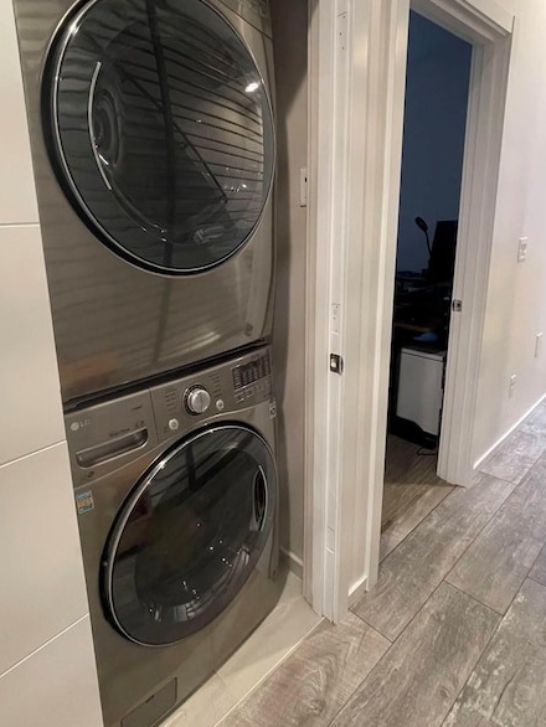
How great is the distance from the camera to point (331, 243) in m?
1.08

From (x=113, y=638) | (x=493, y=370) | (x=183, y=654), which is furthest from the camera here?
(x=493, y=370)

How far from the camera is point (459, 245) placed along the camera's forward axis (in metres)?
1.83

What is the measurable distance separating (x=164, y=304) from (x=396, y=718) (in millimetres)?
1229

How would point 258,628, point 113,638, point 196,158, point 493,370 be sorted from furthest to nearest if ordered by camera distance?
point 493,370 > point 258,628 > point 113,638 > point 196,158

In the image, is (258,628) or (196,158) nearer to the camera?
(196,158)

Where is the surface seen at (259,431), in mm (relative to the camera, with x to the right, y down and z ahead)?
(-42, 171, 1160)

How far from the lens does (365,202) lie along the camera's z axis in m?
1.08

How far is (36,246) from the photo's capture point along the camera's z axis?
52 centimetres

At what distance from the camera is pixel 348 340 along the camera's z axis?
1155 mm

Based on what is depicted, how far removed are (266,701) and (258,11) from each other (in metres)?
1.77

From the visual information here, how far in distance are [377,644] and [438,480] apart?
96 cm

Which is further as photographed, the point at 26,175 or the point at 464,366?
the point at 464,366

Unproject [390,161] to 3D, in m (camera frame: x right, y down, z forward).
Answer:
(0.31, -0.55, 1.09)

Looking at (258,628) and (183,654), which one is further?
(258,628)

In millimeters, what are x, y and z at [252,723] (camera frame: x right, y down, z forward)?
(-65, 917, 1215)

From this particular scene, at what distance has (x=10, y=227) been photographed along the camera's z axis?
1.61 feet

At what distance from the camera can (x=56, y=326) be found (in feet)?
2.26

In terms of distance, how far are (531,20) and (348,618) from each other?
2371mm

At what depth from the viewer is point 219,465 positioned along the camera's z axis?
1055 millimetres

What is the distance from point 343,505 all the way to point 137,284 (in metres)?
0.93

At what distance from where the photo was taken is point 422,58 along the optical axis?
261cm

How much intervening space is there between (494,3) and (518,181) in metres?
0.74
